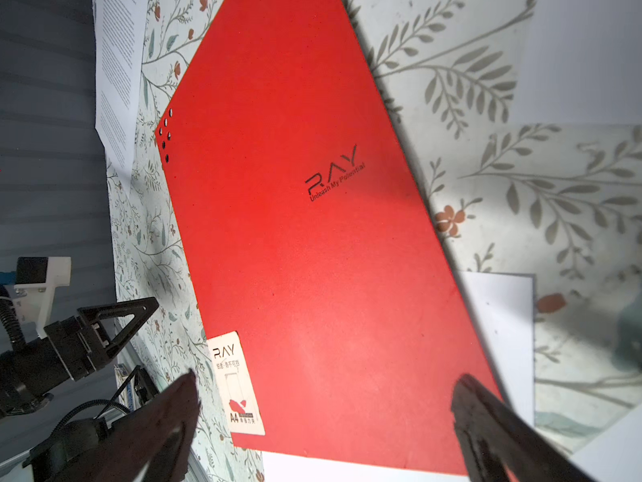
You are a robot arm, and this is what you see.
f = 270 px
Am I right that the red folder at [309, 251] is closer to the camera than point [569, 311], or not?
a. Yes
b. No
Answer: b.
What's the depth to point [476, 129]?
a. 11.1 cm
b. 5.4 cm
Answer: a.
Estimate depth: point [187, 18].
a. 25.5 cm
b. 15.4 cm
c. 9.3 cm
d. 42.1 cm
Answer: a.
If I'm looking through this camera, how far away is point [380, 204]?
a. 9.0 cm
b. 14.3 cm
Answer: b.
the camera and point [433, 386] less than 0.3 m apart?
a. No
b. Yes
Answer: b.
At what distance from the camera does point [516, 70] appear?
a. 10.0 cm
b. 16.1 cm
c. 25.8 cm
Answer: a.
